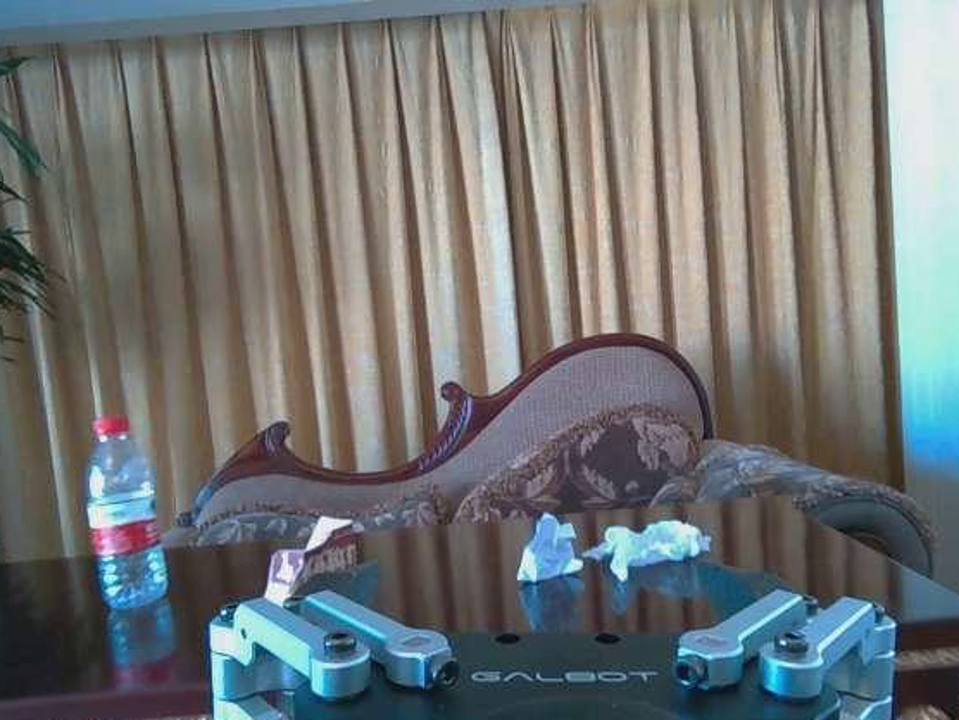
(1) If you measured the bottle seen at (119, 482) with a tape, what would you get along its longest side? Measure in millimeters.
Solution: 204 millimeters
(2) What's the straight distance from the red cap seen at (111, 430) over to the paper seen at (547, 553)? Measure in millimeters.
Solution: 478 millimeters
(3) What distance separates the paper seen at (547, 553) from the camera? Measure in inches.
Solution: 27.1 inches
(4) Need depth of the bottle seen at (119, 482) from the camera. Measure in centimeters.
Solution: 71.1 centimeters
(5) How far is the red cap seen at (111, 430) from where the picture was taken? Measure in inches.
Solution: 27.9 inches
